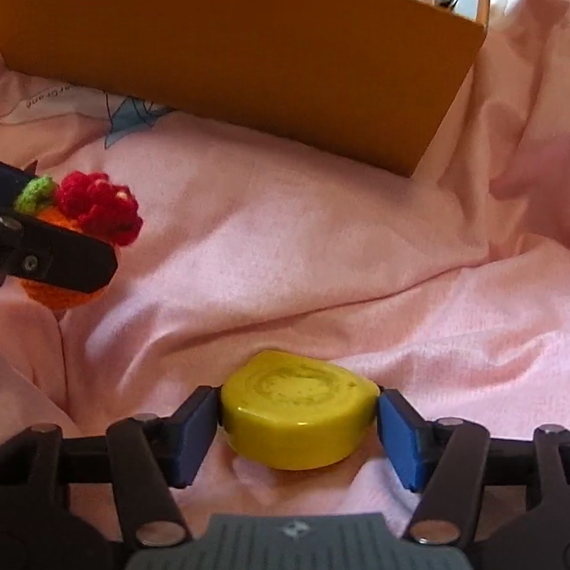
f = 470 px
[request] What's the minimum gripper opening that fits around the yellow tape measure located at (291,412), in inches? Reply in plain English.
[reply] The true width of the yellow tape measure located at (291,412) is 1.7 in.
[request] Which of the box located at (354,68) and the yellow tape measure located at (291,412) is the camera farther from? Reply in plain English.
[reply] Of the two, the box located at (354,68) and the yellow tape measure located at (291,412), the farther is the box.
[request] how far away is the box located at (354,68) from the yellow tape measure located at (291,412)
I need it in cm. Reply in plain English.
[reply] A string stretched from the yellow tape measure located at (291,412) to the box located at (354,68) would measure 15.3 cm.
